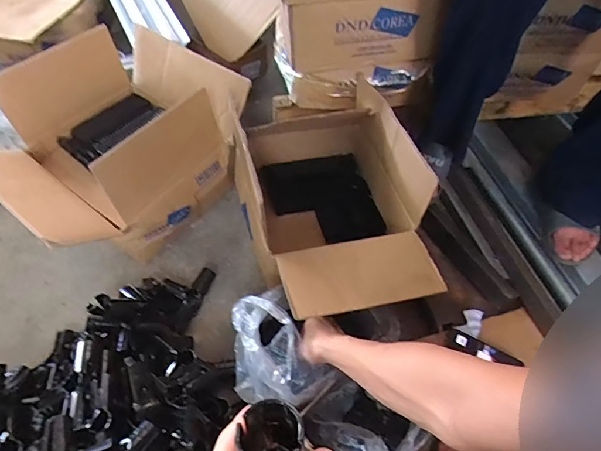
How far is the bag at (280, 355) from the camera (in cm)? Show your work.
Edges: (279, 287), (279, 400)
True size: about 18.2 cm
Size in the image = 400 - 287 = 113 px
Focal length: about 420 px
Depth = focal length * true size / size in the image = 420 * 18.2 / 113 = 67.6 cm
